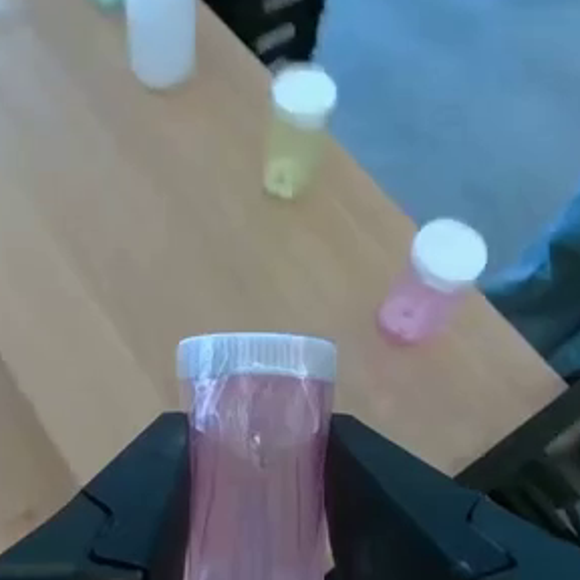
If a robot mixed up left and right and fetched what it thought was the right one of the white cap located at (216, 355) and the pink bottle located at (448, 248) in this image, which would it bring, the pink bottle located at (448, 248) or the white cap located at (216, 355)?

the white cap

Splitting the picture with one vertical line so the pink bottle located at (448, 248) and the white cap located at (216, 355) land on different sides, which side gets the white cap located at (216, 355): right or left?

left

Turn the image a quarter turn anticlockwise: which of the pink bottle located at (448, 248) or the white cap located at (216, 355) is then nearer the left-hand edge?

the pink bottle

